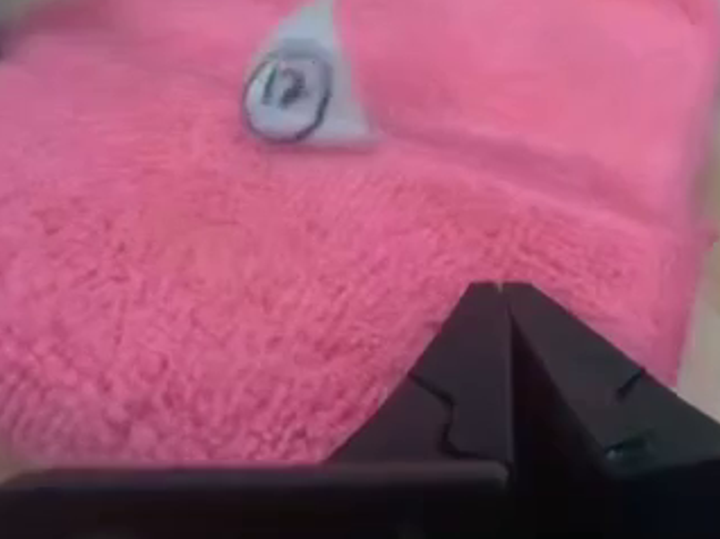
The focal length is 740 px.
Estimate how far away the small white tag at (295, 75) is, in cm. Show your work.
Real span ≈ 2.1 cm
Edges: (245, 87), (346, 63)
Span in pixels = √((346 - 245)² + (87 - 63)²) = 104 px
Distance = focal length · real span / span in pixels = 740 · 2.1 / 104 = 14.9 cm
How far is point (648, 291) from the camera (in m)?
0.122
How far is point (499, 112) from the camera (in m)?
0.168
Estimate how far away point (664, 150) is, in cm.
16.5
